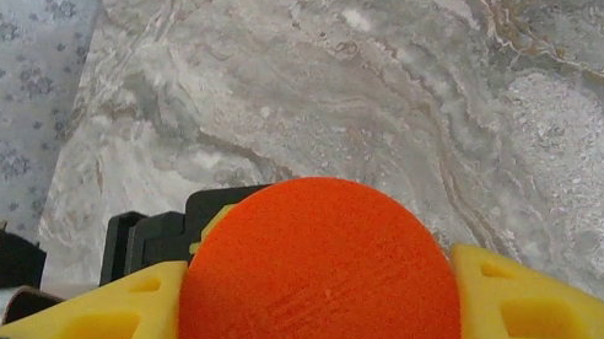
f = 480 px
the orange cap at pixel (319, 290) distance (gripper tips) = 1.4 cm.
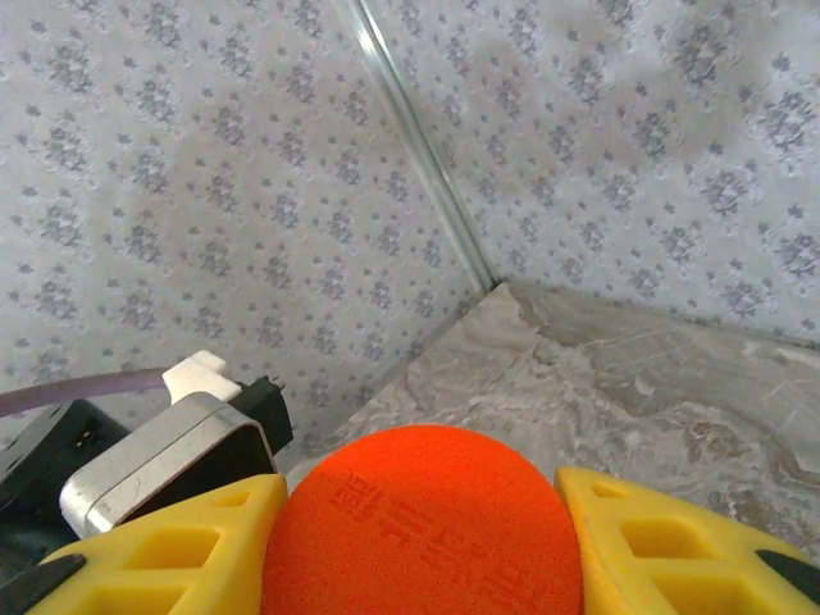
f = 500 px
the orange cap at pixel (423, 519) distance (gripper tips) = 1.6 cm.
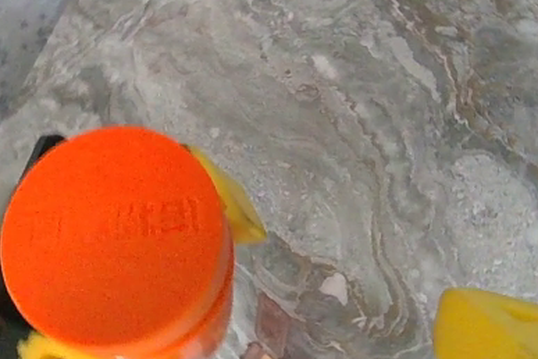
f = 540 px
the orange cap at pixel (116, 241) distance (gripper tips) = 2.5 cm.
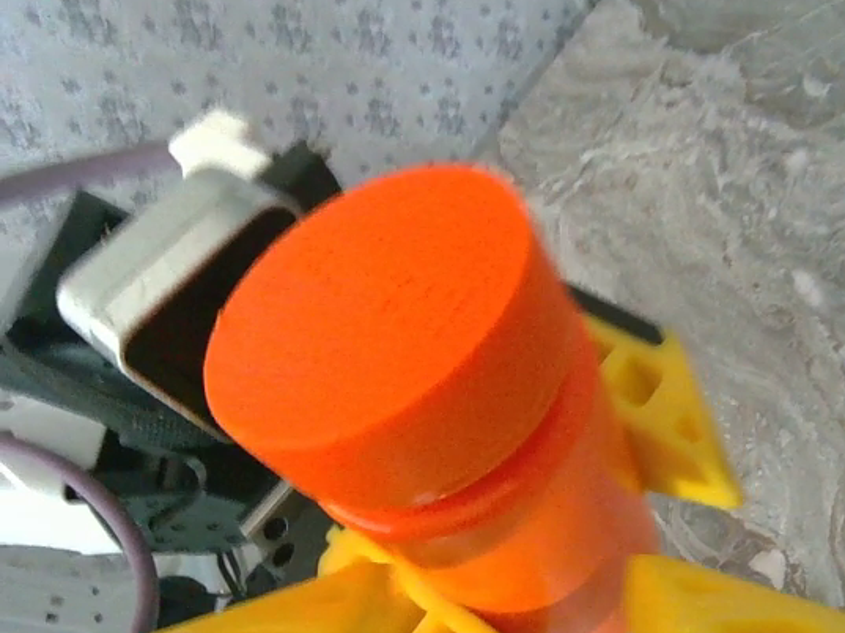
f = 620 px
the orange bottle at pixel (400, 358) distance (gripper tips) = 4.7 cm.
